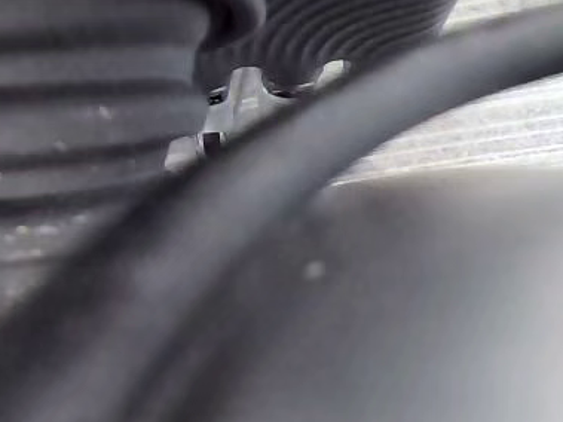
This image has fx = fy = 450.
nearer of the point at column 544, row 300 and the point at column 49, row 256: the point at column 49, row 256
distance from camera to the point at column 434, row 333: 8.2 centimeters
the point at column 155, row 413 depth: 6.3 centimeters
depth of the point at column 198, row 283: 7.2 centimeters
